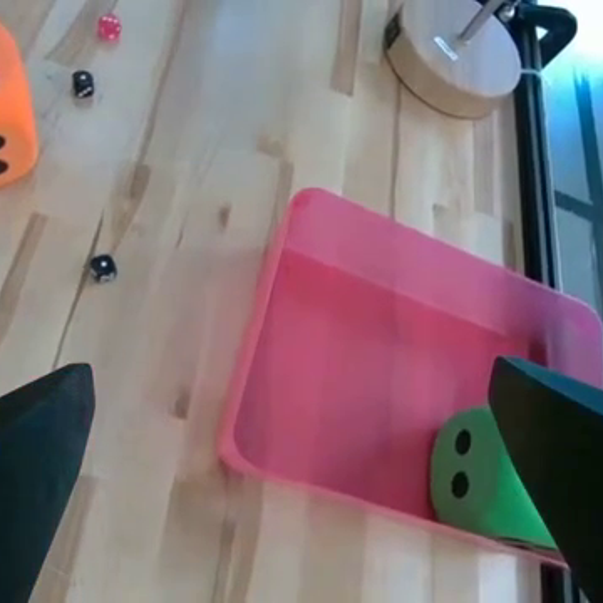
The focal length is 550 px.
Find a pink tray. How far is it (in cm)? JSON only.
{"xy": [387, 315], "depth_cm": 42.7}
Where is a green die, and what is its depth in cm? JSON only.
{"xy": [481, 501], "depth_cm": 32.8}
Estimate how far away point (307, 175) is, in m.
0.453
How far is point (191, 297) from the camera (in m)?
0.381
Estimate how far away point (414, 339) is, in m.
0.427
